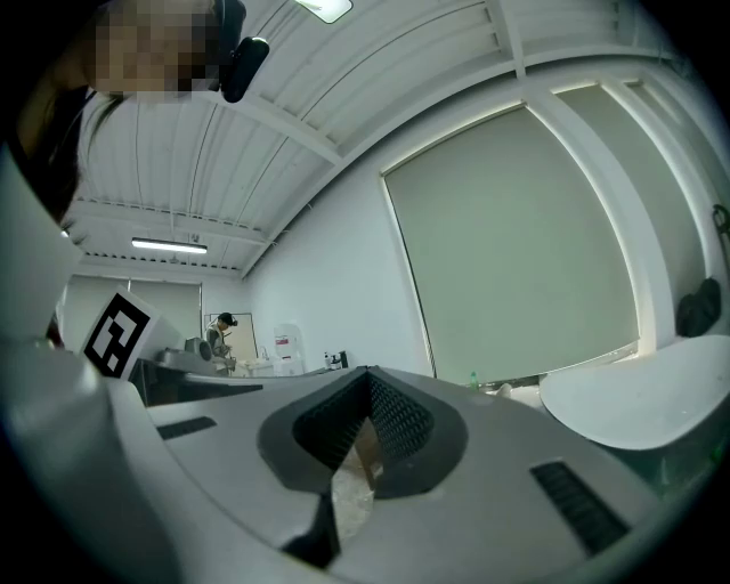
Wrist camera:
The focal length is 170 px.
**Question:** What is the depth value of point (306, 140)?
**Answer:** Around 1.248 metres.

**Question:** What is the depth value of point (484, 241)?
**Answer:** Around 1.080 metres.

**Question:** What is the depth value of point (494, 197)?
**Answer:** Around 1.026 metres.

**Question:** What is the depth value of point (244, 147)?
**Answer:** Around 1.242 metres.

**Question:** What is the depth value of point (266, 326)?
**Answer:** Around 2.897 metres.

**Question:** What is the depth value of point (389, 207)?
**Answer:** Around 1.508 metres.

